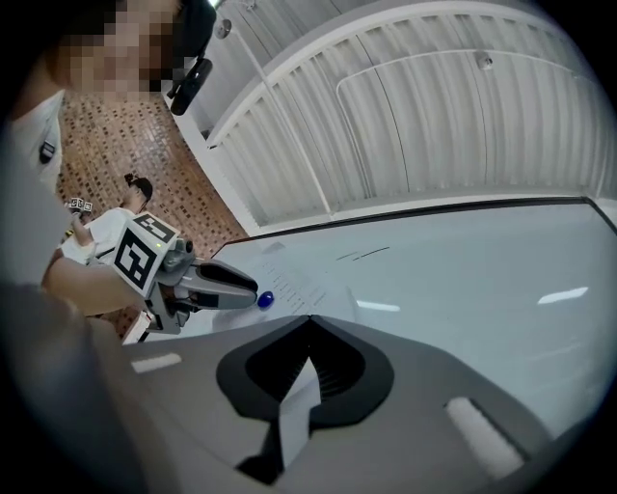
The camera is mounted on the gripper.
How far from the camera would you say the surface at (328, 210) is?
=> 1.4 m.
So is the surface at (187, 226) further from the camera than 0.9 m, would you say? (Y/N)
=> Y
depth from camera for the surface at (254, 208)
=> Its depth is about 2.2 m.
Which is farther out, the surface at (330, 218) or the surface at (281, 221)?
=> I'd go with the surface at (281, 221).
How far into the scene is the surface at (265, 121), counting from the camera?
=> Roughly 1.2 m from the viewpoint.
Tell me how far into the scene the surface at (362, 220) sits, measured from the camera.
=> The camera is 0.3 m from the surface at (362, 220).
